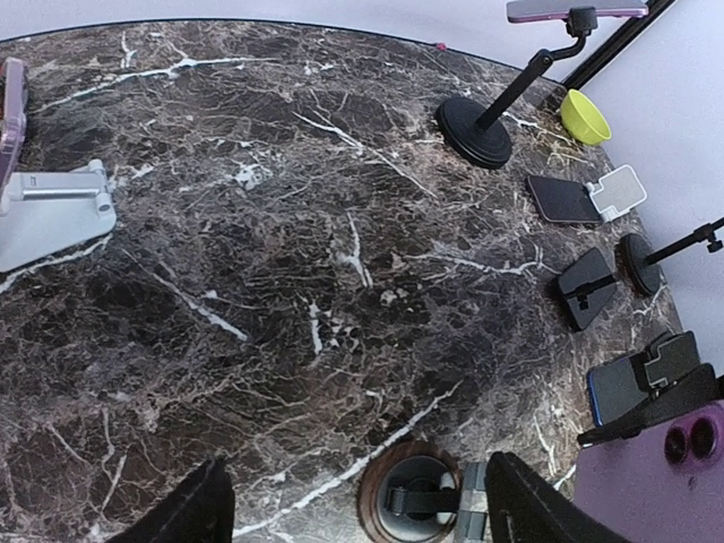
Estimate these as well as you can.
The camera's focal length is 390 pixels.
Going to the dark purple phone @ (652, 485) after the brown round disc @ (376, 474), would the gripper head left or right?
right

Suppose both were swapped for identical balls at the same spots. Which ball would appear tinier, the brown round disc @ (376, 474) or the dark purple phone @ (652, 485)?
the brown round disc

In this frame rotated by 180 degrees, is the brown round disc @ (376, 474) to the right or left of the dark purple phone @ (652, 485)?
right

